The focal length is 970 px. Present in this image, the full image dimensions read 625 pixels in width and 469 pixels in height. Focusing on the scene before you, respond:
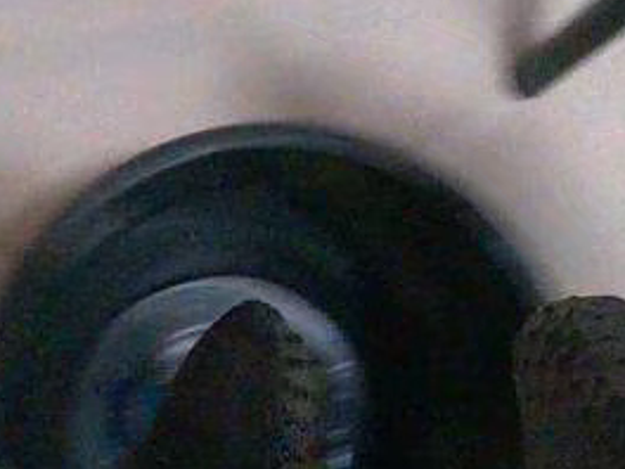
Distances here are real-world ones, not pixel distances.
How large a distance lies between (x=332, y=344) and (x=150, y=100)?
0.676ft

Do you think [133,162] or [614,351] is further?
[133,162]

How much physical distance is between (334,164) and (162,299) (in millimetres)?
194

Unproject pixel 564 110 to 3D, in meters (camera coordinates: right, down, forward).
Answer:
(0.187, -0.092, 0.717)

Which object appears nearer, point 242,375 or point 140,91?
point 242,375

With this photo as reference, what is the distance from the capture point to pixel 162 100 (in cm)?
64.5

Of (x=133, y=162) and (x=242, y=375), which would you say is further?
(x=133, y=162)

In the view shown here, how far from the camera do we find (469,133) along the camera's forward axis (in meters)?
0.694

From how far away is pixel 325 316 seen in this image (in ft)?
1.894

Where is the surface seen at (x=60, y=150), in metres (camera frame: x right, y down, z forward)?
(-0.163, -0.054, 0.626)

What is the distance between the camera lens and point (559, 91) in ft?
2.360

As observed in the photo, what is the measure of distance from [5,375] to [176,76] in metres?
0.299

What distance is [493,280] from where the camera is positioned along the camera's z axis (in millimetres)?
442

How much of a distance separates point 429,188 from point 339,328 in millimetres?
169

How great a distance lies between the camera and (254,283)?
58.5cm

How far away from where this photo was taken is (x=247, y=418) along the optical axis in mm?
78

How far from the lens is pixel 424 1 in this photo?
2.297ft

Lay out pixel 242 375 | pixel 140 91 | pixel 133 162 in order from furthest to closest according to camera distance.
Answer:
pixel 140 91 → pixel 133 162 → pixel 242 375

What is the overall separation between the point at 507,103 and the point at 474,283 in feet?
0.932

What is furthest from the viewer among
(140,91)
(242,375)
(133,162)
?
(140,91)

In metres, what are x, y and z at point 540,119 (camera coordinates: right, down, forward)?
(0.168, -0.084, 0.711)

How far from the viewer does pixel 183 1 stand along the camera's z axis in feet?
2.167

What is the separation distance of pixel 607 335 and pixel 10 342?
34.5 cm
